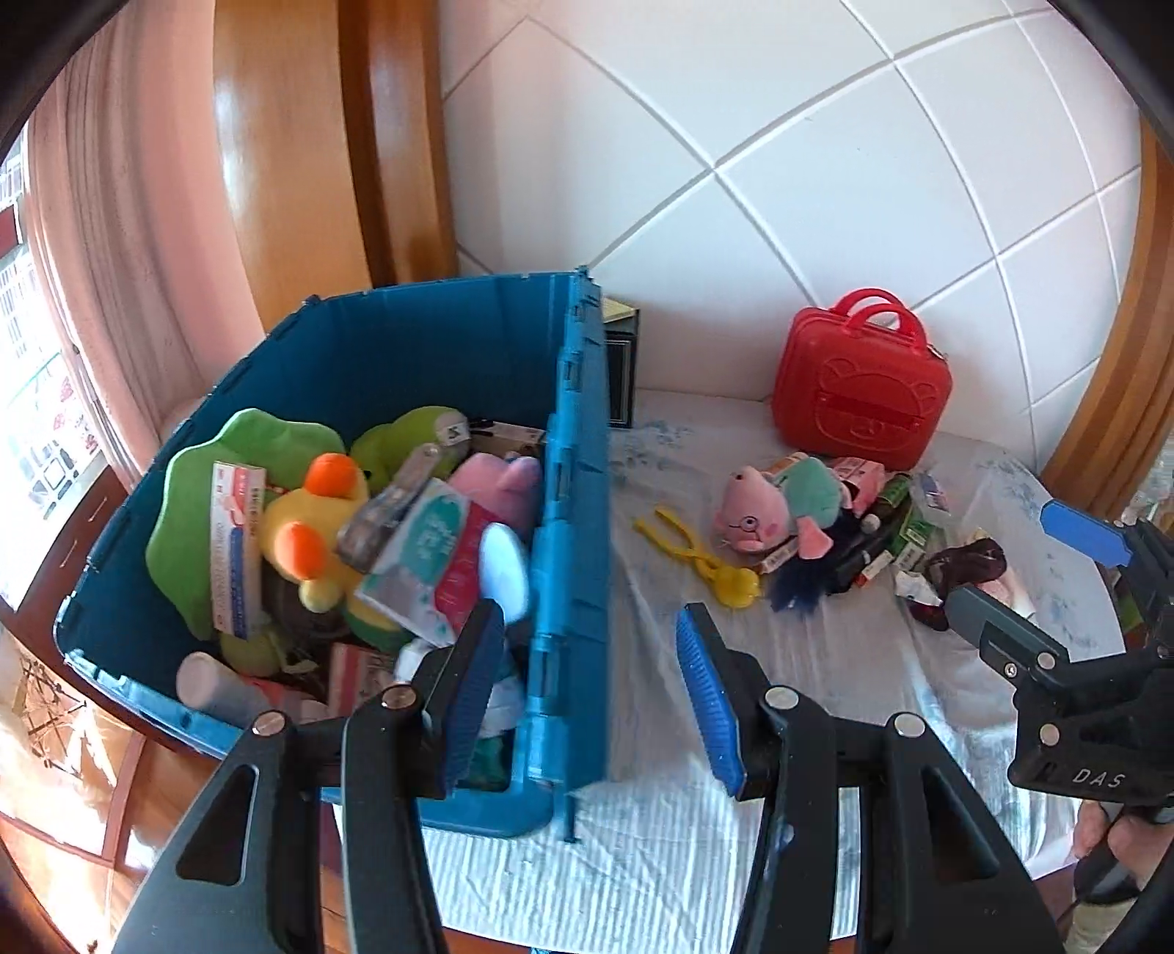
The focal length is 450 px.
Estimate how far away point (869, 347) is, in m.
0.52
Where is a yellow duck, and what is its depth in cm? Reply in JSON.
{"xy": [316, 521], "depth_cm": 26.1}
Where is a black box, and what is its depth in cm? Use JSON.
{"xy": [621, 366], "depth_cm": 64.3}
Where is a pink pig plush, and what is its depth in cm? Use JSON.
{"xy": [777, 505], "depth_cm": 47.7}
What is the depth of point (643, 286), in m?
0.69
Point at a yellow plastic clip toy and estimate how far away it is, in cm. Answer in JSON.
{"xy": [701, 558], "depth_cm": 53.8}
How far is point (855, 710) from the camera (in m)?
0.39
